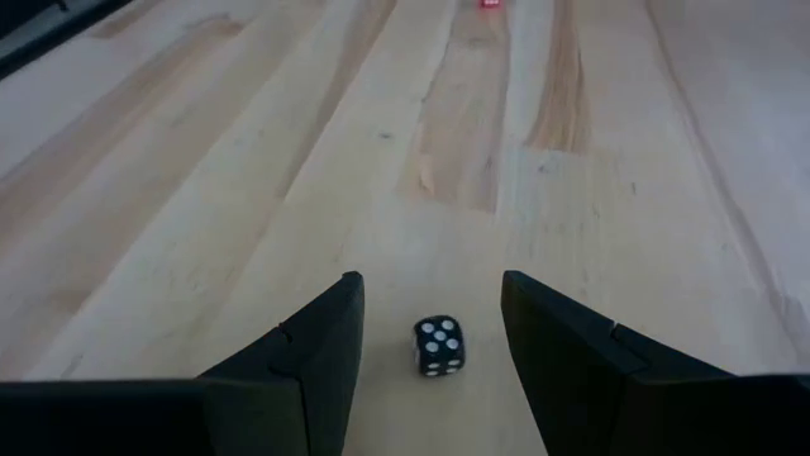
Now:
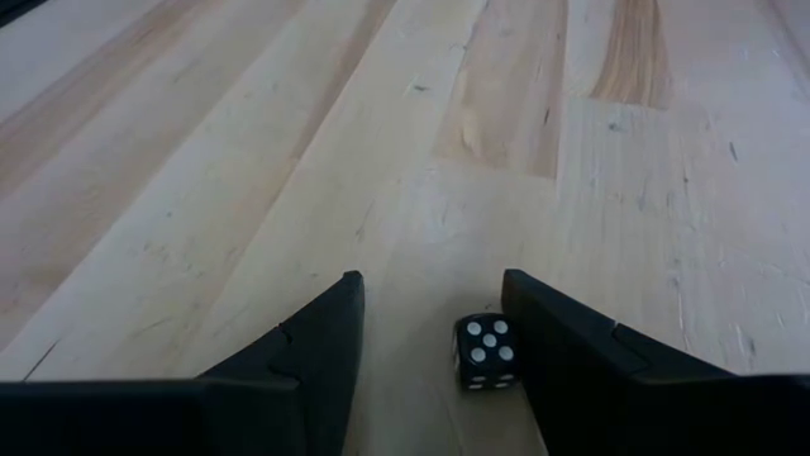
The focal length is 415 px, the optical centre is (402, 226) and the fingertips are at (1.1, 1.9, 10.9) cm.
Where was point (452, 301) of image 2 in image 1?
[410, 308]
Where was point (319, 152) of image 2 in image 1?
[301, 191]
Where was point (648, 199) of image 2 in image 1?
[567, 229]
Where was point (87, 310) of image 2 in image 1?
[109, 324]
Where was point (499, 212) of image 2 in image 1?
[449, 239]
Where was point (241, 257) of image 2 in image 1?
[238, 279]
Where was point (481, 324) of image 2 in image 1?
[434, 324]
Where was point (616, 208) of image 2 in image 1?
[542, 236]
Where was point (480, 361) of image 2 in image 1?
[434, 352]
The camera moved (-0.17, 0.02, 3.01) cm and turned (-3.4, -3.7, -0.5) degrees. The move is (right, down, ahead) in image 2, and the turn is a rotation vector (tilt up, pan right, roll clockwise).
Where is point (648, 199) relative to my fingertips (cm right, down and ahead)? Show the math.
Match in image 1: (567, 229)
Lens distortion: small
Without the rotation = (567, 229) rotated by (3.4, 3.7, 0.5) degrees = (599, 206)
Shift in x = 599 − 648 = -49 px
Pixels from centre = 599 − 402 = 197 px
Depth = (focal length × move right − pixels from centre × move ahead) ÷ shift = (415 × (-0.17) − 197 × 3.01) ÷ (-49) = (-70.55 − 592.97) ÷ (-49) = -663.52 ÷ (-49) = 13.5 cm
Right of the camera = (x − centre x) × depth ÷ focal length = (648 − 402) × 13.5 ÷ 415 = 8.0 cm
Down from the camera = (y − centre y) × depth ÷ focal length = (199 − 226) × 13.5 ÷ 415 = -0.9 cm
Offset = (right, down, depth) − fingertips = (8.0, -0.9, 13.5) − (1.1, 1.9, 10.9) = (6.9, -2.8, 2.6) cm
Would the fingertips close on that exact spot? no
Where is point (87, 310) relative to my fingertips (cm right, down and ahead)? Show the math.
Match in image 1: (109, 324)
Lens distortion: small
Without the rotation = (109, 324) rotated by (3.4, 3.7, 0.5) degrees = (150, 293)
Shift in x = 150 − 87 = 63 px
Pixels from centre = 150 − 402 = -252 px
Depth = (focal length × move right − pixels from centre × move ahead) ÷ shift = (415 × (-0.17) − (-252) × 3.01) ÷ 63 = (-70.55 − (-758.52)) ÷ 63 = 687.97 ÷ 63 = 10.9 cm
Right of the camera ≈ -8.4 cm
Down from the camera ≈ 2.3 cm
Offset = (right, down, depth) − fingertips = (-8.4, 2.3, 10.9) − (1.1, 1.9, 10.9) = (-9.5, 0.4, 0.0) cm
Would the fingertips close on that exact spot? no
